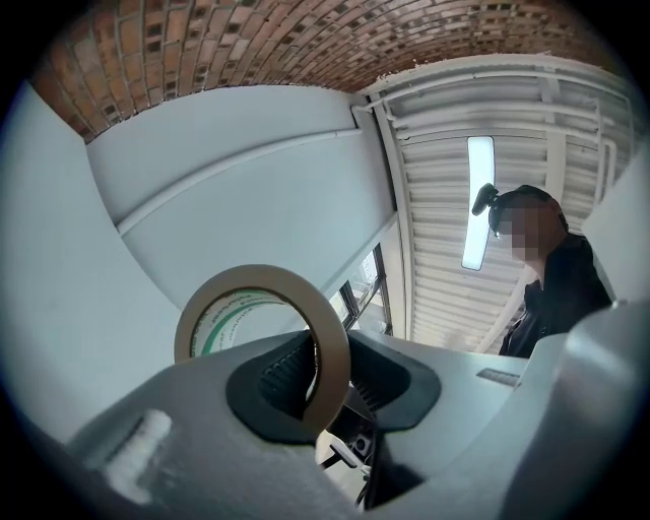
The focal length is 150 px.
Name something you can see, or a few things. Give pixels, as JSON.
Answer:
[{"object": "roll", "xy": [332, 359]}]

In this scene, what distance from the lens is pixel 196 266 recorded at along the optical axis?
51.5 centimetres

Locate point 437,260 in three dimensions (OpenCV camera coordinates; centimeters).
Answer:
(160.4, 4.6, 192.0)

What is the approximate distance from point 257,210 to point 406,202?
5.413 ft

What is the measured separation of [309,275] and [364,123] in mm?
1403

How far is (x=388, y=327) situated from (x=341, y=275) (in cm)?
296.0

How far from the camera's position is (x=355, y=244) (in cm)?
124.8

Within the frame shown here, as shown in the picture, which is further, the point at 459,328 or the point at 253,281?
the point at 459,328

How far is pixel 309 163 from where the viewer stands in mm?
807

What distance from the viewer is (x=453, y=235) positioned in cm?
157.2

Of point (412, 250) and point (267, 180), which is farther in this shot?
point (412, 250)

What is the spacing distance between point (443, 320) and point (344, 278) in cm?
271.5

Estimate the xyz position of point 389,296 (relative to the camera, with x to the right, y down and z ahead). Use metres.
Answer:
(1.194, 0.726, 2.696)

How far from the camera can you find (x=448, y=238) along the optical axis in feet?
5.386

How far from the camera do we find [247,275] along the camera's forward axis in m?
0.098

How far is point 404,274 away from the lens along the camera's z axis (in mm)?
2245

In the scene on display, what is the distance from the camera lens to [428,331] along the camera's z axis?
2.925 meters

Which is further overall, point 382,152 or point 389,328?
point 389,328
